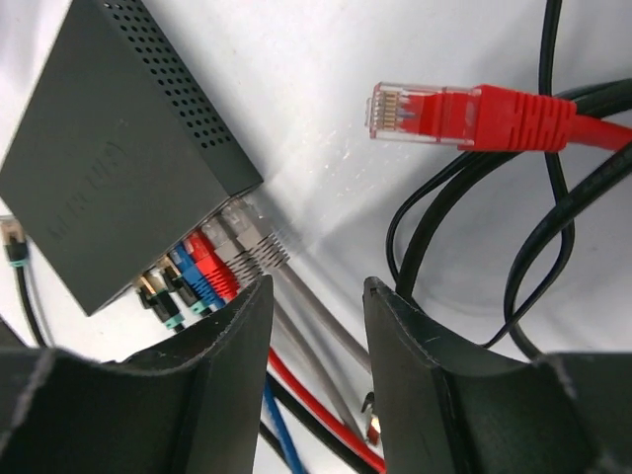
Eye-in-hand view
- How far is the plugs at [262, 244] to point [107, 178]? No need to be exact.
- around 3 in
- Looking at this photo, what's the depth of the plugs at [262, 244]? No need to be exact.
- around 7 in
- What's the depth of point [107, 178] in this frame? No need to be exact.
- around 7 in
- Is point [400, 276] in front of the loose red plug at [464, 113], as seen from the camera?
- no
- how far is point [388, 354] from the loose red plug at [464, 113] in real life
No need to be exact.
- around 2 in
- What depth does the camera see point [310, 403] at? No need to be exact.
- around 7 in
